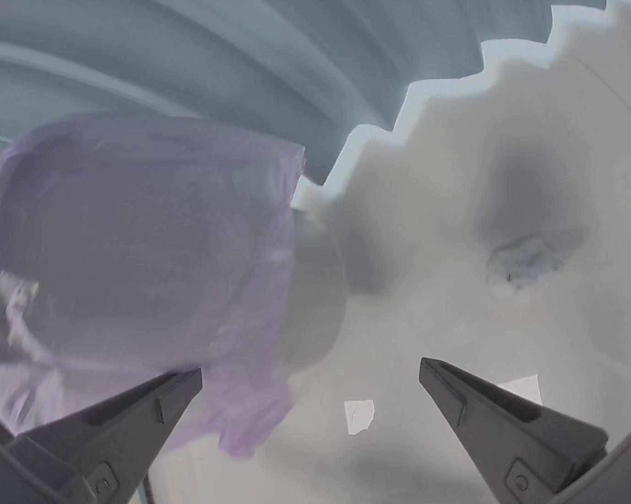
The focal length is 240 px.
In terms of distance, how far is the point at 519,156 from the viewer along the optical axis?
0.306 meters

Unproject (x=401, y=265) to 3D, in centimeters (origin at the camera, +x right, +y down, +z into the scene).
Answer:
(16.5, 2.6, 43.7)

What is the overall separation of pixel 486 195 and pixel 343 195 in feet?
1.072

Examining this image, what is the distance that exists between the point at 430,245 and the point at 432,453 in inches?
14.65

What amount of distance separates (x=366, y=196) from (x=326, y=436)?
56.2 centimetres

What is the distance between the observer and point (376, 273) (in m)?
0.474

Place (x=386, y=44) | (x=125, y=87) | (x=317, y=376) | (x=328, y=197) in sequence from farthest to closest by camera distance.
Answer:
1. (x=328, y=197)
2. (x=317, y=376)
3. (x=386, y=44)
4. (x=125, y=87)

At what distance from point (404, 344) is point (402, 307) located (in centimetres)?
6.7

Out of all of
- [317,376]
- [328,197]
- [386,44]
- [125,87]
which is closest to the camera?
[125,87]

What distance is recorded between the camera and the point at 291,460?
0.512 meters

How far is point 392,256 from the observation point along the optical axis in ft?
1.492

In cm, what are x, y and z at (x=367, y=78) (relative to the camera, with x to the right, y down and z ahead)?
(9.5, -32.1, 37.2)

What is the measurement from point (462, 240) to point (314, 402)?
0.475 metres

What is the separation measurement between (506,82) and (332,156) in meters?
0.424

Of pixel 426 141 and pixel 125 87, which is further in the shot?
pixel 426 141

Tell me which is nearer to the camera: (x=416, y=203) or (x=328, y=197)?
(x=416, y=203)

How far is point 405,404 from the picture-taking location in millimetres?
363

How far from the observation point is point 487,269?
0.319 meters

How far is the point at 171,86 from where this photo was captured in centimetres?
30.5

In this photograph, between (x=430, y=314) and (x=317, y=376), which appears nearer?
(x=430, y=314)

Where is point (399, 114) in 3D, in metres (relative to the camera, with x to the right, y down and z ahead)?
(0.198, -0.324, 0.492)

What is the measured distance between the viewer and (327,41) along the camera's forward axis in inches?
11.52

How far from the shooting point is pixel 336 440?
1.437 feet
